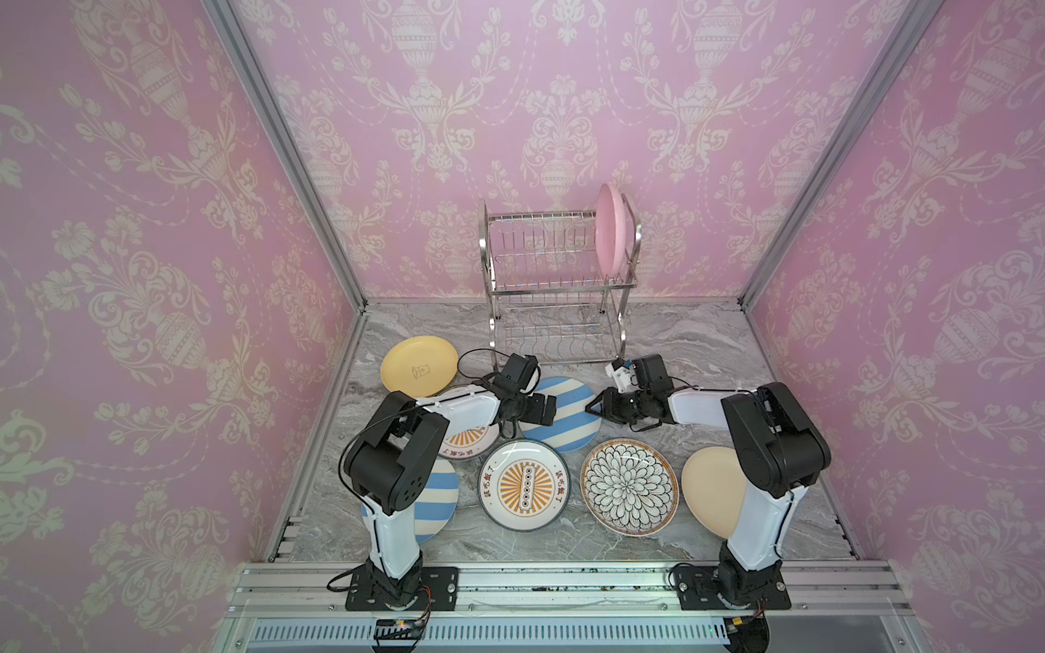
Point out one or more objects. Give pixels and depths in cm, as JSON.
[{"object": "pink plate", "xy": [615, 229], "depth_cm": 76.2}, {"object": "aluminium rail frame", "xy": [561, 608], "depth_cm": 73.7}, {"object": "chrome wire dish rack", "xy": [548, 303], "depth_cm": 123.9}]
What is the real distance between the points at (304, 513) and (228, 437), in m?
0.230
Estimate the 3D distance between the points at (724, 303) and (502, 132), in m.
0.821
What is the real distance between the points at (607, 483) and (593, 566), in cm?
16.3
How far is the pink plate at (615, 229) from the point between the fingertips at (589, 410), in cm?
43.9
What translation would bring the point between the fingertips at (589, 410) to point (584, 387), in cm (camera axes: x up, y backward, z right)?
5.1, -4.6, -0.6
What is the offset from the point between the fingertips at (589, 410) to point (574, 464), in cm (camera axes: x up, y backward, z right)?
-11.0, 7.2, -4.4
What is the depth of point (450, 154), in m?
0.924
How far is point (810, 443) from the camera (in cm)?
52.3
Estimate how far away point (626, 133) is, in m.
0.882
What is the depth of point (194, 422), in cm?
67.3
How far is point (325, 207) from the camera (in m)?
1.029
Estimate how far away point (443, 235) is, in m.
1.098
